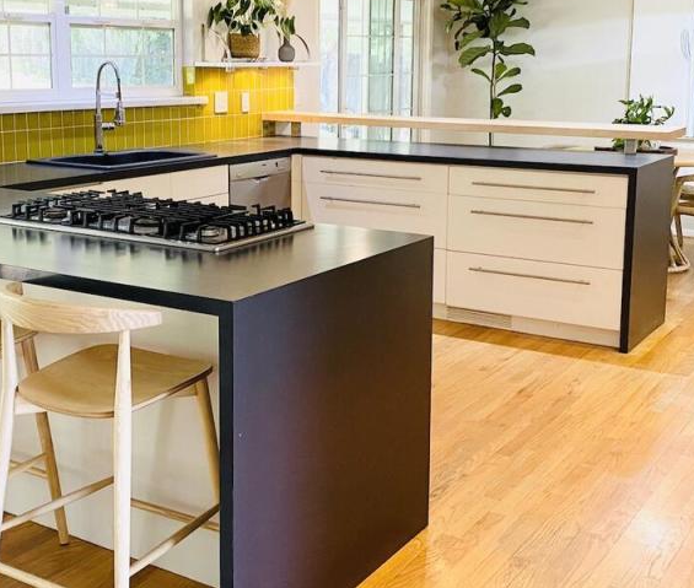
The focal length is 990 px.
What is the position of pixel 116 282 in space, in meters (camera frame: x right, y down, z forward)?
(-0.52, -0.02, 2.19)

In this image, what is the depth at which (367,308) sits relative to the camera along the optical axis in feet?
8.31

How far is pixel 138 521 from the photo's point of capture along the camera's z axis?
2657 millimetres

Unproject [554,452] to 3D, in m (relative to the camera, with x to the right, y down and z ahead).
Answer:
(0.73, 0.55, 3.58)

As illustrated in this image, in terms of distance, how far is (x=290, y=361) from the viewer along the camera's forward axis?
7.39 ft

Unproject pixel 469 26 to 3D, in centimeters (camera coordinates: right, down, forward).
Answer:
(104, -226, 828)

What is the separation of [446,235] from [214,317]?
9.26 ft

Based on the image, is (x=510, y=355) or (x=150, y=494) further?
(x=510, y=355)

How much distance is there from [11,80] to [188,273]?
9.51 feet

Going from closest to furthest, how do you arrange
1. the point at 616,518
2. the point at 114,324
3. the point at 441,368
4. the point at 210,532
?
the point at 114,324 < the point at 210,532 < the point at 616,518 < the point at 441,368

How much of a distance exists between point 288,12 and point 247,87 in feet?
1.94

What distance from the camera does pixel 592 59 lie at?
8.05 m

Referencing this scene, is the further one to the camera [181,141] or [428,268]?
[181,141]

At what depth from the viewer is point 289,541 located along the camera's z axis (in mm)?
2345

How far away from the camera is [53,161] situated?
15.1 feet

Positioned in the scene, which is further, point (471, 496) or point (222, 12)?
point (222, 12)

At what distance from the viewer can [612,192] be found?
179 inches

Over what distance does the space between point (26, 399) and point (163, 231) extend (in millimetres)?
610

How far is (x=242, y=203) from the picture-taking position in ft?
16.6

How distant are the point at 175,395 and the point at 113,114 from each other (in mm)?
3090

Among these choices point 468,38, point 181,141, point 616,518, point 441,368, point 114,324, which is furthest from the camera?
point 468,38

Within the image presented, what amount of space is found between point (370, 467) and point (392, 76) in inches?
230

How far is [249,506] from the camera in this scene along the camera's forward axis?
86.0 inches
